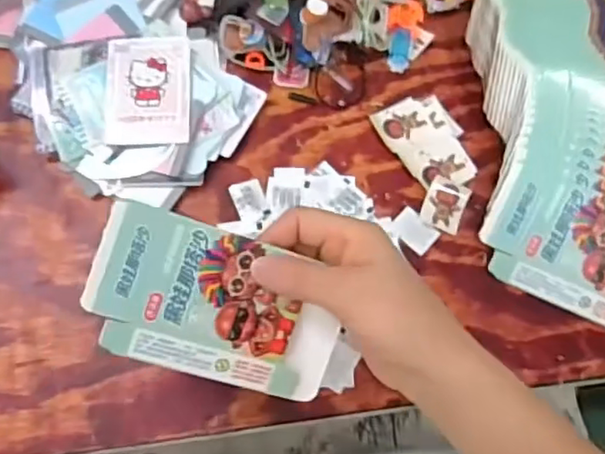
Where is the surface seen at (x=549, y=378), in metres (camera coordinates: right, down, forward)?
(0.170, 0.104, 0.432)

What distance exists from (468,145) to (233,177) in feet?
0.607

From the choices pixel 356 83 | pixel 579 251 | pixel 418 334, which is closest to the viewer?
pixel 418 334

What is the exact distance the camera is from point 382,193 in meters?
0.473

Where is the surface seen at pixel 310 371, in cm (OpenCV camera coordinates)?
(0.5, 8.6, 37.4)

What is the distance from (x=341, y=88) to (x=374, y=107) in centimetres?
3.1

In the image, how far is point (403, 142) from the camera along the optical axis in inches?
19.05

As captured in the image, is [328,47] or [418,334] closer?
[418,334]

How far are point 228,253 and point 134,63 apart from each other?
0.208m

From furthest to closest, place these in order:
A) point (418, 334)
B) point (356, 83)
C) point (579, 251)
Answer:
point (356, 83)
point (579, 251)
point (418, 334)

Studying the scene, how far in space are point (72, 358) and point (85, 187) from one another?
12.5 cm

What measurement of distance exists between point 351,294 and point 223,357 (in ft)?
0.282

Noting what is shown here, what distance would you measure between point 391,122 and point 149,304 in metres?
0.247

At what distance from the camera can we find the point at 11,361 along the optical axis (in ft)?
1.396

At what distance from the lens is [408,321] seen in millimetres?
318

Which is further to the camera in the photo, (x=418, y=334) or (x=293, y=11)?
(x=293, y=11)

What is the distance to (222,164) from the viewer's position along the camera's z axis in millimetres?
473

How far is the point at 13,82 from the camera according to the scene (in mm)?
488

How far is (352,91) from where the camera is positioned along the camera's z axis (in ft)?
1.637

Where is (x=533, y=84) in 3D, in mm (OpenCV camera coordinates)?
(165, -102, 449)

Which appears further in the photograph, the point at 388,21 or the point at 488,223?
the point at 388,21

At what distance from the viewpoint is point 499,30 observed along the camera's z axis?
1.494 feet

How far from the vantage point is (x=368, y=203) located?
0.468m
